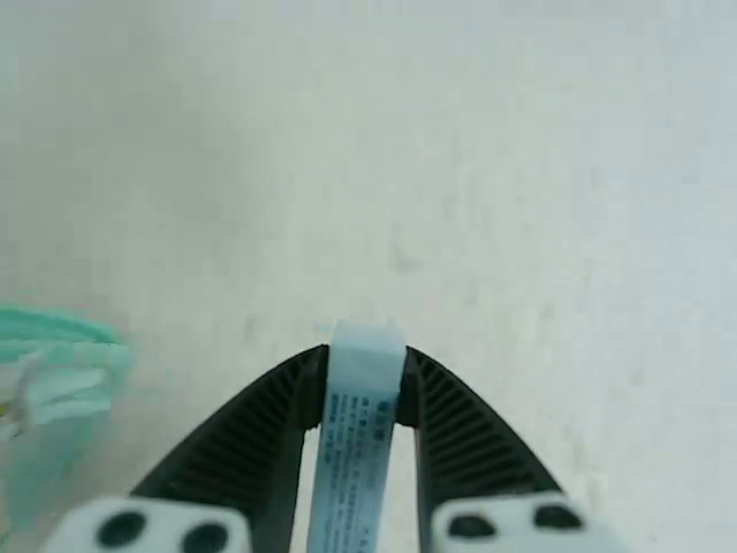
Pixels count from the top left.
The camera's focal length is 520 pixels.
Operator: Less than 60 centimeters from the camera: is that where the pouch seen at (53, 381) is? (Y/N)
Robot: Y
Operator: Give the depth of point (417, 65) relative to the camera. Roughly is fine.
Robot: 25 centimeters
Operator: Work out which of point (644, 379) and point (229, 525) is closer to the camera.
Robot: point (229, 525)
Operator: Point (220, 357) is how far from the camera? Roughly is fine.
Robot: 26 centimeters
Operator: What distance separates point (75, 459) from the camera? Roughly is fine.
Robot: 26 centimeters
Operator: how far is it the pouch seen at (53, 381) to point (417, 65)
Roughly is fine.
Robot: 23 centimeters
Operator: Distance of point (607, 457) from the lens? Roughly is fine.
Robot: 26 centimeters
